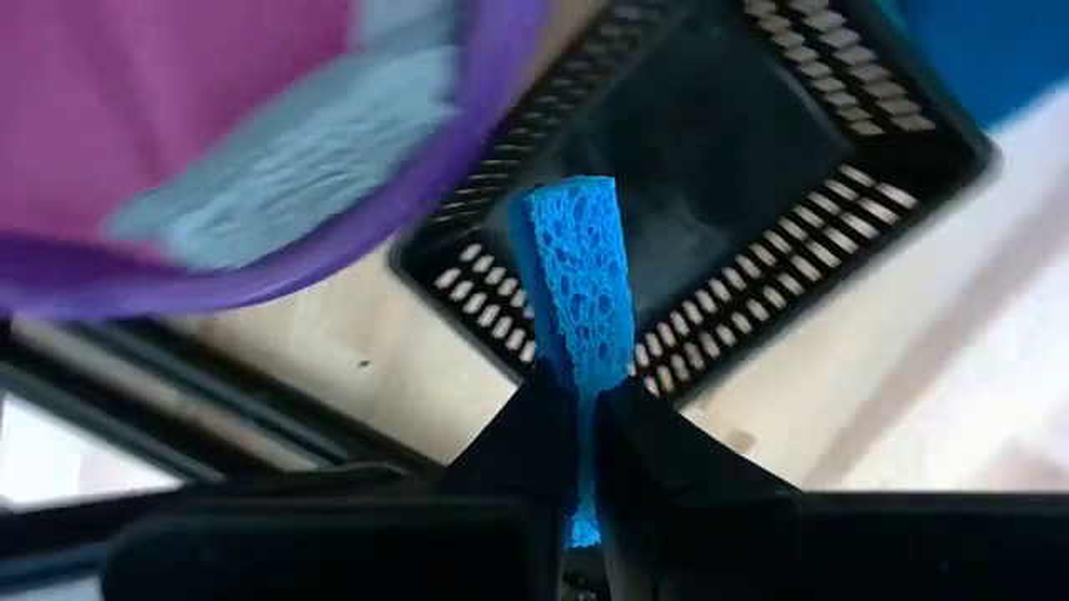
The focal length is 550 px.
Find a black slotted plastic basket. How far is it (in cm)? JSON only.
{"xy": [780, 136], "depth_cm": 20.3}
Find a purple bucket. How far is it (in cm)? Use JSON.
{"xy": [69, 281], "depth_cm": 11.4}
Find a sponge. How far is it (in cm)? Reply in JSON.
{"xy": [565, 231], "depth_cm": 8.8}
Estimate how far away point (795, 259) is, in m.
0.191
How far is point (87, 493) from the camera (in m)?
0.321
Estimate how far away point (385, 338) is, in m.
0.261
